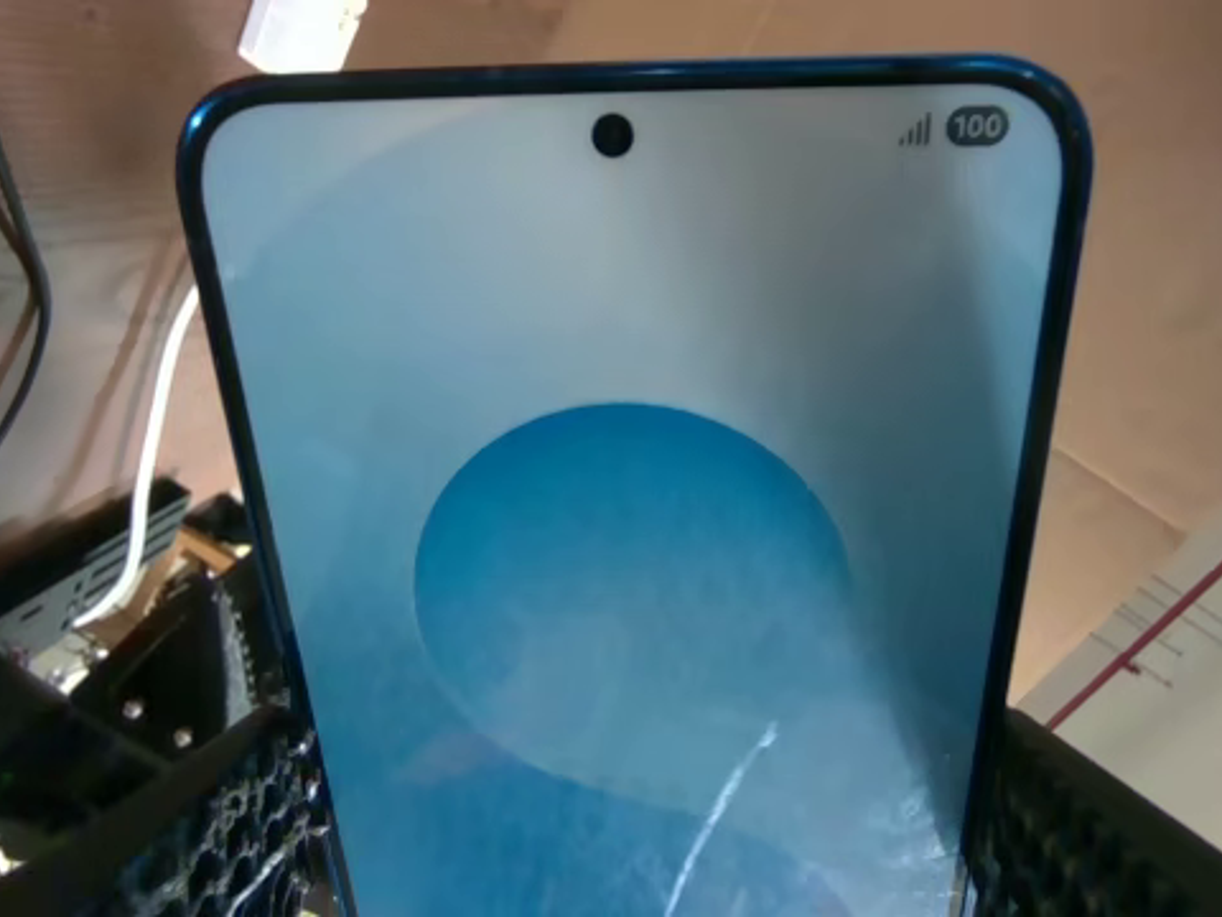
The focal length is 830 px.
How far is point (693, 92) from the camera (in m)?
0.067
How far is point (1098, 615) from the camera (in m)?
0.844
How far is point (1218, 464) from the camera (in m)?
0.768
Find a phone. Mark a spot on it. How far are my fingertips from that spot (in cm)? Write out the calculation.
Where the fingertips would meet: at (641, 751), depth ≈ 9.5 cm
Phone: at (635, 306), depth ≈ 7.4 cm
Forward = object depth - fingertip depth = 7.4 - 9.5 = -2.1 cm
Right of the fingertips ≈ 0.0 cm
Down from the fingertips ≈ -4.7 cm
Straight-line distance = sqrt(forward^2 + right^2 + down^2) = sqrt((-2.1)^2 + 0.0^2 + (-4.7)^2) = 5.1 cm
